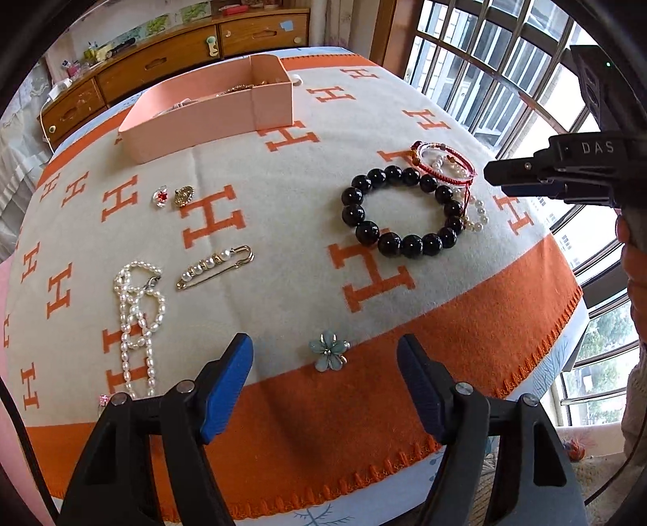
Of the spot at (256, 123) and the spot at (340, 381), the one farther from the camera is the spot at (256, 123).
The spot at (425, 155) and the spot at (190, 279) differ in depth, and the closer of them is the spot at (190, 279).
The camera's distance to the spot at (206, 395) comes out to 6.9 cm.
The range from the camera to the spot at (184, 239) is 15.4 cm.
